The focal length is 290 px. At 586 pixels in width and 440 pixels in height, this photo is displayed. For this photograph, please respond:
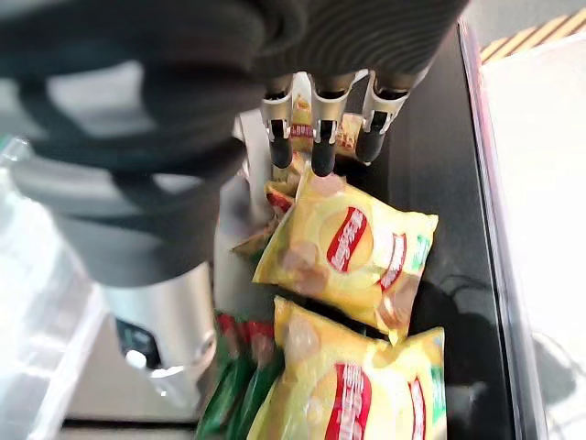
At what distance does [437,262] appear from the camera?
0.37m

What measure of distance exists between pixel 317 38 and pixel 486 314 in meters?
0.36

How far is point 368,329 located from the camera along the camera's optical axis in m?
0.36

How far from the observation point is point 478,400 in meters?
0.29

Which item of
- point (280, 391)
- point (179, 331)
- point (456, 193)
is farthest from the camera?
point (456, 193)

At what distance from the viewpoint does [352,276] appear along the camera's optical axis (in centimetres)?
33.6

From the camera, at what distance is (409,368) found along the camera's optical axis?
291 millimetres

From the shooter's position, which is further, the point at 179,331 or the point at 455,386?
the point at 455,386

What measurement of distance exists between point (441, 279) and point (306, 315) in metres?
0.19

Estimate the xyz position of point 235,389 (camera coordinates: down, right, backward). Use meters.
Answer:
(0.173, -0.049, -0.323)

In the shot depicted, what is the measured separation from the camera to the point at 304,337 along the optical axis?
28.2 cm

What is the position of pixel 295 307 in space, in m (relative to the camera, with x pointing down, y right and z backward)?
(0.077, 0.017, -0.304)

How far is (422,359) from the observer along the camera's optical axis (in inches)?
11.95

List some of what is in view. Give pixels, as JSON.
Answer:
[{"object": "yellow snack bag", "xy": [350, 254]}]

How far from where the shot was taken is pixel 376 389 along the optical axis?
0.27 metres

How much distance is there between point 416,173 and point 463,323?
0.23 meters

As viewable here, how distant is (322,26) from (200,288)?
0.07 meters

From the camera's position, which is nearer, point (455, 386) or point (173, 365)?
point (173, 365)
